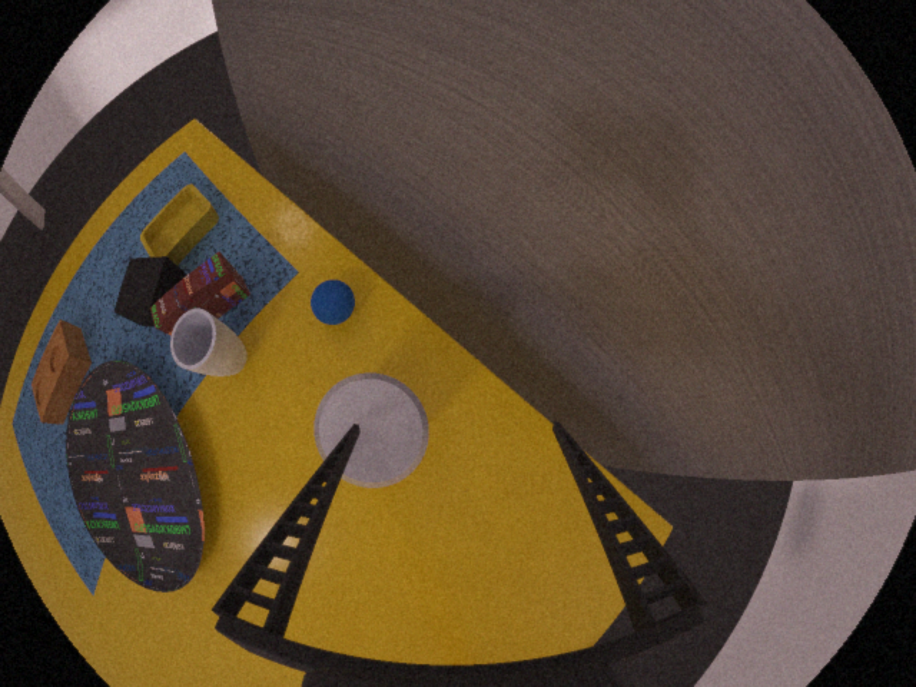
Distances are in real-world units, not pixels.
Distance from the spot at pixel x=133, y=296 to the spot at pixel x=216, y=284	11.8 cm
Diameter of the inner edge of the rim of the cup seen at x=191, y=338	4.4 cm
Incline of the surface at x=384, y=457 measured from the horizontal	0 deg
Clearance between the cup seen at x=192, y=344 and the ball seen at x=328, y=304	7.8 cm
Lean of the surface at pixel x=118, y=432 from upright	90 deg
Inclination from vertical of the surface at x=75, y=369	0 deg
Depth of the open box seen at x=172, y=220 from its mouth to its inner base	2.1 cm
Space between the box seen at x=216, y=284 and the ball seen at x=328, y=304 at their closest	7.9 cm
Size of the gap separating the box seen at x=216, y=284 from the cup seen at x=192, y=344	2.2 cm
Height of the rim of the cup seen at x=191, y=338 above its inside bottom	7.4 cm
